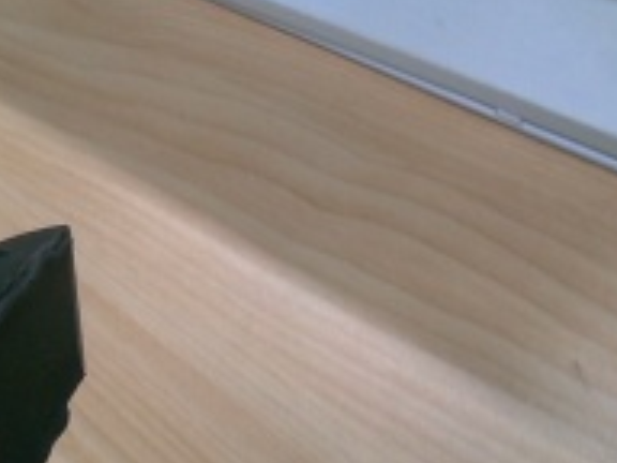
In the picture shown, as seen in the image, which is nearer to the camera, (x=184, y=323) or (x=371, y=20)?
(x=184, y=323)

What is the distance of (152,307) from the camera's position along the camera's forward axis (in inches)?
8.83

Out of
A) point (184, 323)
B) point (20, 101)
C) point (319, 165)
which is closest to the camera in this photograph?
point (184, 323)

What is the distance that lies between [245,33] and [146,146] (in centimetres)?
7.2

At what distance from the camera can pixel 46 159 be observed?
0.869 feet

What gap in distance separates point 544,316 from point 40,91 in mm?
215

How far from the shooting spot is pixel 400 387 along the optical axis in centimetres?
20.3

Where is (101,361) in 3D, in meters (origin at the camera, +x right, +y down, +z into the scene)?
(-0.063, 0.040, 0.214)

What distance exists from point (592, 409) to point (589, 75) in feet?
0.40

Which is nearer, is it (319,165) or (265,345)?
(265,345)

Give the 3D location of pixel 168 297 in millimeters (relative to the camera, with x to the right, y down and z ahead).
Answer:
(-45, 21, 226)

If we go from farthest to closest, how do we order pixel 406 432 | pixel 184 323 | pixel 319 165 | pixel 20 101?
pixel 20 101, pixel 319 165, pixel 184 323, pixel 406 432

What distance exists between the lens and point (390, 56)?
269 millimetres

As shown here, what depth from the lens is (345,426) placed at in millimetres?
198

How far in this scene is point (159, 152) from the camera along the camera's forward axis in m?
0.26

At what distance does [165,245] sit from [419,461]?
0.11 meters

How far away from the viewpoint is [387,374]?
206 millimetres

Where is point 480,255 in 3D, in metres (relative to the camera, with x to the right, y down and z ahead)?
(0.056, 0.008, 0.227)

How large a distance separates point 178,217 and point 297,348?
0.07 meters

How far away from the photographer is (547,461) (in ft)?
0.62

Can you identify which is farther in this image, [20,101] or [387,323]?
[20,101]

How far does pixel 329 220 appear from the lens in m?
0.24

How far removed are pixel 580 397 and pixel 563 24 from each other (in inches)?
5.75
